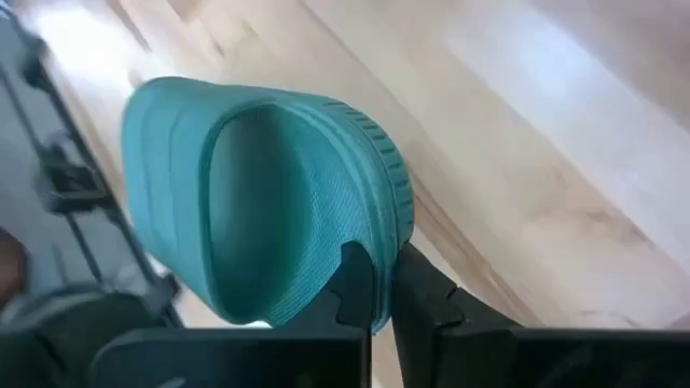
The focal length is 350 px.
From the camera's point of view, which is nearer: the spot at pixel (511, 190) or the spot at pixel (381, 45)? Use a full sentence.
Answer:
Comparing the spot at pixel (511, 190) with the spot at pixel (381, 45), the nearer to the camera is the spot at pixel (511, 190).
whats closer to the camera the spot at pixel (403, 71) or the spot at pixel (352, 158)
Use a full sentence.
Answer:
For the spot at pixel (403, 71) versus the spot at pixel (352, 158), closer to the camera is the spot at pixel (352, 158).
Okay, the spot at pixel (198, 21) versus the spot at pixel (470, 50): which one's closer to the camera? Use a full sentence.
Answer:
Of the spot at pixel (198, 21) and the spot at pixel (470, 50), the lower depth value goes to the spot at pixel (470, 50).
How far does the camera sit from the spot at pixel (240, 231)? (Unit: cm) A rough figure will do. Use a full sentence.
Answer:
From the lens, the spot at pixel (240, 231) is about 14 cm away.
How much is the distance from the spot at pixel (198, 21) to the spot at pixel (240, 231)? (Unit: cm) A rough figure will do. Use a full sentence.
Answer:
A straight line from the spot at pixel (198, 21) to the spot at pixel (240, 231) would be 24 cm long.
How far do you reckon the spot at pixel (381, 45) is from the spot at pixel (470, 50)? (Unit: cm) A rough figure will do. Use a full sentence.
Answer:
The distance from the spot at pixel (381, 45) to the spot at pixel (470, 50) is 6 cm.
how far is it the spot at pixel (352, 158) to the spot at pixel (403, 71)
(Unit: cm) A rough figure will do. Use a full sentence.
Answer:
A string stretched from the spot at pixel (352, 158) to the spot at pixel (403, 71) would measure 14 cm.
